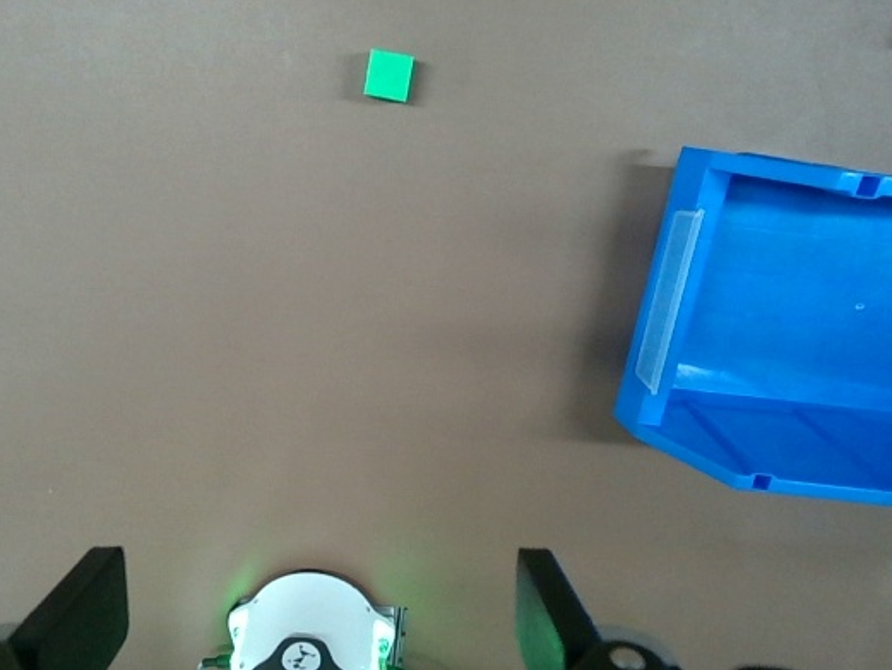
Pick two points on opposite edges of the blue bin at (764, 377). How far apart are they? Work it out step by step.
Physical span ≈ 24.5 cm
Edges: (757, 491), (794, 162)
Span in the image = √((794 − 757)² + (491 − 162)²) = 331 px
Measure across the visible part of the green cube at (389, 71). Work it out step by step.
Physical span ≈ 3.5 cm
Edges: (385, 98), (393, 52)
Span in the image = √((393 − 385)² + (98 − 52)²) = 47 px
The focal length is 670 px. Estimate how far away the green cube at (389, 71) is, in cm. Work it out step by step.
Distance from the camera = focal length × physical span / span in the image = 670 × 3.5 / 47 = 49.9 cm
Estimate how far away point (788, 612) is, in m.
0.720
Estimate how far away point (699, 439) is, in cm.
55.5
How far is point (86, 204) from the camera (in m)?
0.609
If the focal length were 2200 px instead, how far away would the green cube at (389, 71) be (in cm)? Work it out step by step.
Distance from the camera = focal length × physical span / span in the image = 2200 × 3.5 / 47 = 163.8 cm
